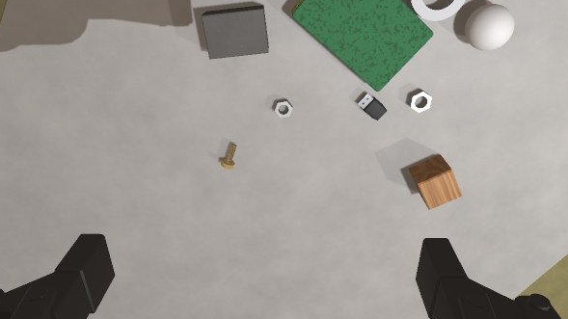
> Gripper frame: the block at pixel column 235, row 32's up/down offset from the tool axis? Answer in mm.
up: 17 millimetres
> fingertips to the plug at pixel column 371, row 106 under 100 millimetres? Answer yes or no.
no
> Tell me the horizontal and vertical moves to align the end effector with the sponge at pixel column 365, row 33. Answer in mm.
right: 70 millimetres and up: 16 millimetres
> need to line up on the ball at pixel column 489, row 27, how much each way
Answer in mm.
right: 174 millimetres and up: 22 millimetres
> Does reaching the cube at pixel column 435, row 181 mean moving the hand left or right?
right
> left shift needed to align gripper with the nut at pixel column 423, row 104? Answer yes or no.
no
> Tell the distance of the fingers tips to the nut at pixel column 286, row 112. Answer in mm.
302 millimetres
